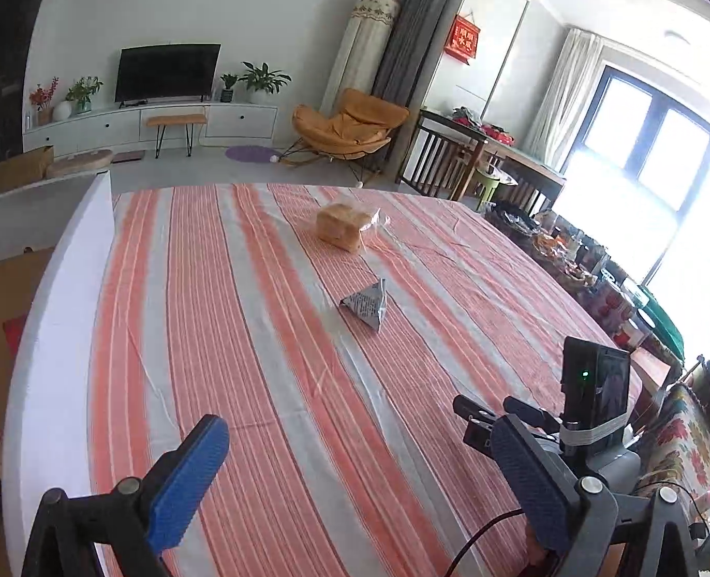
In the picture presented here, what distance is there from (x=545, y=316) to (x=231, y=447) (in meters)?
0.563

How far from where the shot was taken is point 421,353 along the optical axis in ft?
1.164

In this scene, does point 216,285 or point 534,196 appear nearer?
point 216,285

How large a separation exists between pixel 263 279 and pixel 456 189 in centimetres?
205.2

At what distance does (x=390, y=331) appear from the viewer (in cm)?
37.0

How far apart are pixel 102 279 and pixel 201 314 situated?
0.147m

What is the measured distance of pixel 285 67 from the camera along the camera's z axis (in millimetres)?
2322

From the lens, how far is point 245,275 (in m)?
0.377

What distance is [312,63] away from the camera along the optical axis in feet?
7.860

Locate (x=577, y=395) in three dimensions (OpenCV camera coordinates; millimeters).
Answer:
(140, 63, 157)

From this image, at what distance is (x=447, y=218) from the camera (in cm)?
76.4

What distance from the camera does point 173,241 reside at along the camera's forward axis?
390mm

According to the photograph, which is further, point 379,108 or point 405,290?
point 379,108

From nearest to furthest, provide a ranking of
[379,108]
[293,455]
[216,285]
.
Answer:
1. [293,455]
2. [216,285]
3. [379,108]

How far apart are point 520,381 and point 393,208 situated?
46.3 cm

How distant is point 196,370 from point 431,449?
0.736 ft

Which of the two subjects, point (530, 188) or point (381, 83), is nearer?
point (381, 83)

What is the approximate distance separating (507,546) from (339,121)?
2593 millimetres

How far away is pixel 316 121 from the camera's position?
2.072 m

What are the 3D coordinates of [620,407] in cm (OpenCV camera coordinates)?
(18.6, 7.5, 15.3)

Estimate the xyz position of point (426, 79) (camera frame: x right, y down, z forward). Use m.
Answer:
(0.564, -1.725, 2.152)

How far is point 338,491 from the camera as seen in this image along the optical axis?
0.205 metres

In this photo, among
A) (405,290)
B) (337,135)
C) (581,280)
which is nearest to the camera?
(405,290)
